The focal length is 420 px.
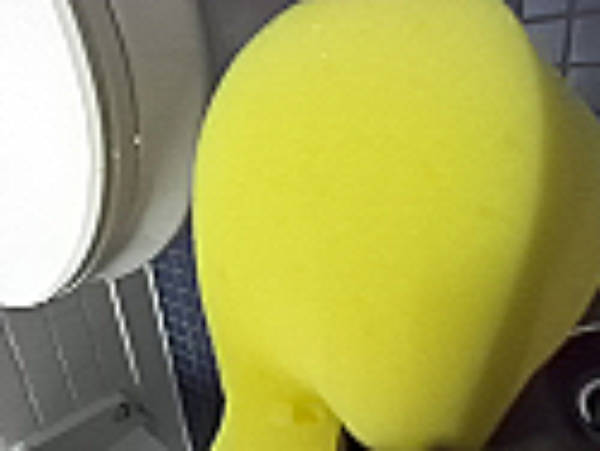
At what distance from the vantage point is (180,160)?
28.8 centimetres

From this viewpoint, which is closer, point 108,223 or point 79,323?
point 108,223

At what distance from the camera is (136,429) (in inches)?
43.13

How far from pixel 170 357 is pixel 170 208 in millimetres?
945

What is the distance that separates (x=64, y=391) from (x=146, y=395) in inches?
7.91

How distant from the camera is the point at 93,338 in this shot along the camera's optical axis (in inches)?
39.61

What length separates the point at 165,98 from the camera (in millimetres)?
264

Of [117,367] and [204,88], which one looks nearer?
[204,88]

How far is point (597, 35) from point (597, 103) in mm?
68

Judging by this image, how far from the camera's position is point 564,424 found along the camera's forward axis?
0.944 ft

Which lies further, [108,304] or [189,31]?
[108,304]

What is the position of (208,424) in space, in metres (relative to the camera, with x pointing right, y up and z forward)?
(-0.246, -0.540, 1.133)

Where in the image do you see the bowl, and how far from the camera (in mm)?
(151, 146), 271 mm

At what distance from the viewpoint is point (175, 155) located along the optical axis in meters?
0.285

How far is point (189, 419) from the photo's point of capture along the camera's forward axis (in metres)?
1.188

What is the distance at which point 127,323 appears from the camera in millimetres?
1039

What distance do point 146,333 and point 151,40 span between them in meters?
0.963

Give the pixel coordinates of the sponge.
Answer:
(400, 227)

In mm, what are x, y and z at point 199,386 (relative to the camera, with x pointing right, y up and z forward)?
(-263, -421, 1099)
